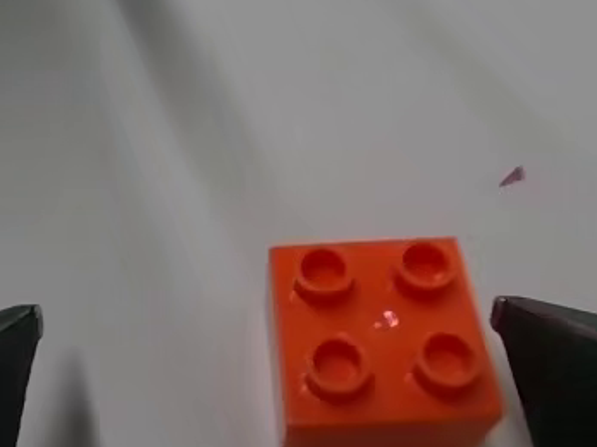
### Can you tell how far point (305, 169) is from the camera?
Maybe 0.152 meters.

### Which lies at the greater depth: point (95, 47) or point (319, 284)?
I'd go with point (95, 47).

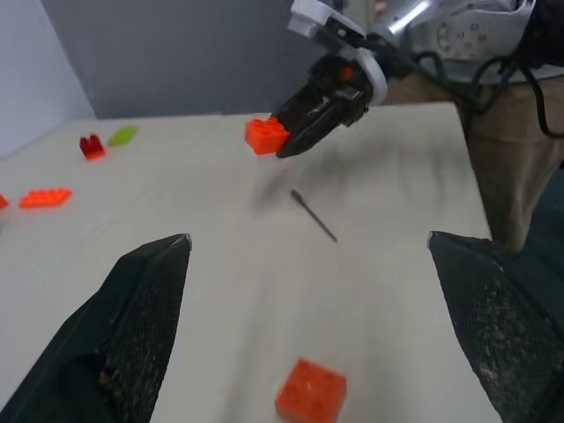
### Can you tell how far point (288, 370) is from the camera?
Maybe 0.218 meters.

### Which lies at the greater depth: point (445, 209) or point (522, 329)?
I'd go with point (445, 209).

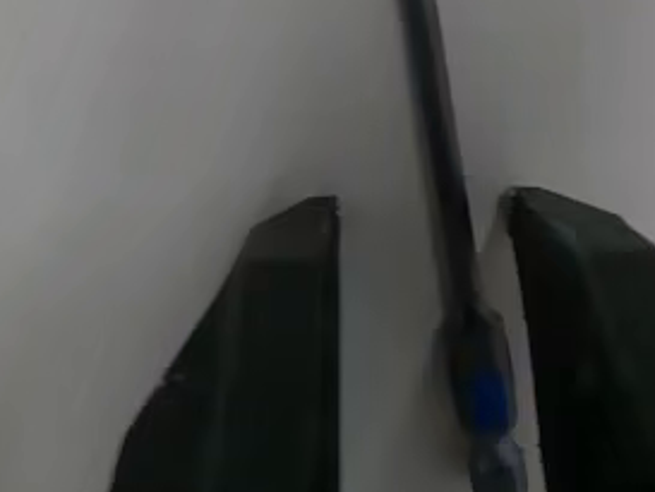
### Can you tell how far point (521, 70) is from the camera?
Maybe 0.103 meters.

